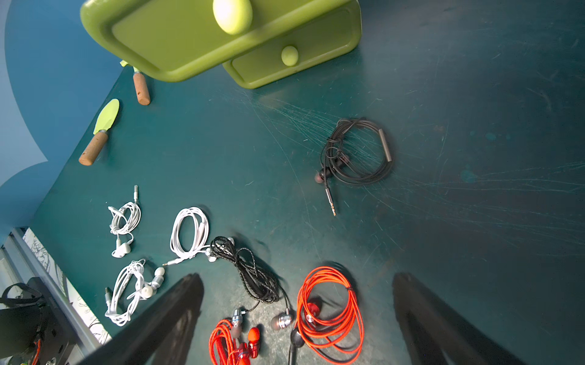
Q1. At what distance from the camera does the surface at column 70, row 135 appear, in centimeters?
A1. 53.9

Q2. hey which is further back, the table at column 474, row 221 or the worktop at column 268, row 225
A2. worktop

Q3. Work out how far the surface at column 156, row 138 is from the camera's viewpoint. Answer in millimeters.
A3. 417

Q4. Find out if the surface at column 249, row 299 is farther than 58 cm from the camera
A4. No

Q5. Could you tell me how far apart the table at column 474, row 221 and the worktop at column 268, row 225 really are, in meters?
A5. 0.216

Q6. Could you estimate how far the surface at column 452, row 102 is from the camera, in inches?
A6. 9.2

